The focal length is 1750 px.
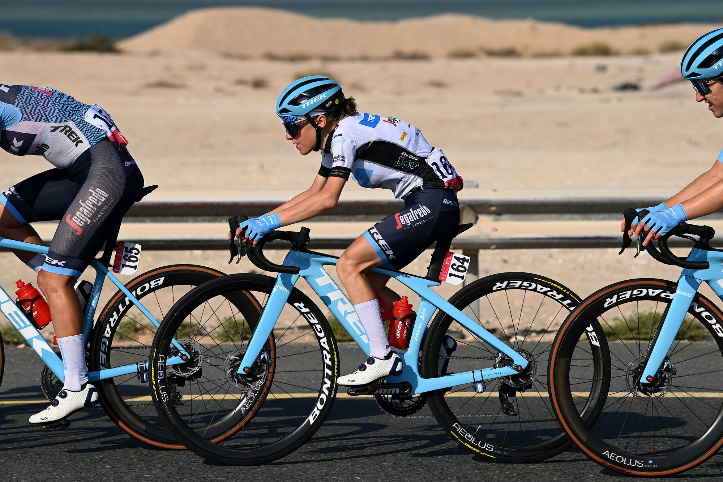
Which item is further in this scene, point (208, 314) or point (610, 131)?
point (610, 131)

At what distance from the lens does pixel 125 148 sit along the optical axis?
9562mm

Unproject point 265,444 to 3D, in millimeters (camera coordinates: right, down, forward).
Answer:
(-507, 1073, 9195)

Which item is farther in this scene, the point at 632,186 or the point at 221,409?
the point at 632,186

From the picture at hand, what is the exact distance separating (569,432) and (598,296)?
69cm

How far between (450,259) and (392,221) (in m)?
0.37

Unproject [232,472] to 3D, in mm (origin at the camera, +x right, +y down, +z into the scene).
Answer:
(-644, 1159, 8750)

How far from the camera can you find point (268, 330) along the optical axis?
8914mm

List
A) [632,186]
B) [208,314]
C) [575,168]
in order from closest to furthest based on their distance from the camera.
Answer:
[208,314]
[632,186]
[575,168]

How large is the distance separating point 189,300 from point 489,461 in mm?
1775

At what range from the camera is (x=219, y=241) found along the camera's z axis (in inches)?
545

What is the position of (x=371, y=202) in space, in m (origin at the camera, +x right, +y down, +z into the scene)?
(0.08, -0.32, 14.34)

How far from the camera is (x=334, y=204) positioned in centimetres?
866

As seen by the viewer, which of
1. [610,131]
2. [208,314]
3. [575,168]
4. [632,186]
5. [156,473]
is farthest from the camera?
[610,131]

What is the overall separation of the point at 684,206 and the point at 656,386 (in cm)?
97

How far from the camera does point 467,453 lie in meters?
9.32

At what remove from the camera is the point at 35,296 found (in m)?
9.42

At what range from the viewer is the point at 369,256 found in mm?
8812

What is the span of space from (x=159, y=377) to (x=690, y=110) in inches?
1840

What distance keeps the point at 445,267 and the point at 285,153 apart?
32779 mm

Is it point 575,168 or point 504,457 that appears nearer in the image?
point 504,457

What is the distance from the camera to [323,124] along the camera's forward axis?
8.96 m

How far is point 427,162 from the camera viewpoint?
9.09 m
